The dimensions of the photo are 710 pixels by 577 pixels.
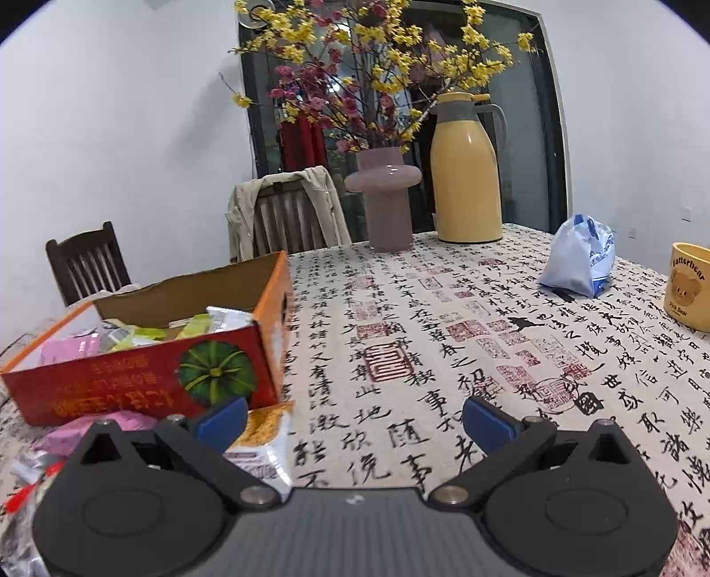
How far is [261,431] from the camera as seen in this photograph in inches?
7.35

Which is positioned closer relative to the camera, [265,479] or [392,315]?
[265,479]

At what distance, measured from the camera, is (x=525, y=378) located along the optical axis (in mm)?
217

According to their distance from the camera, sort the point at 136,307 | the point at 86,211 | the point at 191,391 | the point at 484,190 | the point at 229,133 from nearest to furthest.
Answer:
the point at 191,391
the point at 136,307
the point at 484,190
the point at 86,211
the point at 229,133

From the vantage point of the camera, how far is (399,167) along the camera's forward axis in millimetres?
562

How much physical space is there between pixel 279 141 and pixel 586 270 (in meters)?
1.494

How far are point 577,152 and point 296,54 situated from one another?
8.530ft

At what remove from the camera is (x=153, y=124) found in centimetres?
142.4

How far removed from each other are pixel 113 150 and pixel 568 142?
301.3cm

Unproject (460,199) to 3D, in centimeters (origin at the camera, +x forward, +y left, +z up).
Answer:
(58.3, -20.0, 23.2)

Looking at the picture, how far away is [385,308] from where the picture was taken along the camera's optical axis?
14.66 inches

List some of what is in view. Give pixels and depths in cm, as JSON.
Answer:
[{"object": "tablecloth", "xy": [422, 333], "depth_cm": 30.7}]

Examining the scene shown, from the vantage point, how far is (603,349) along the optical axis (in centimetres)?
22.6

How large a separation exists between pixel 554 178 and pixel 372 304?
2.601 metres

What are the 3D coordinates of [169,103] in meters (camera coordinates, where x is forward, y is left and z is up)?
(1.427, 1.124, 1.303)

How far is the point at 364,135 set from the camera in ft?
1.818

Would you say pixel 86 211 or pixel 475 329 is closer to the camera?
pixel 475 329

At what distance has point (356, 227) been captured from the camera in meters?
2.180
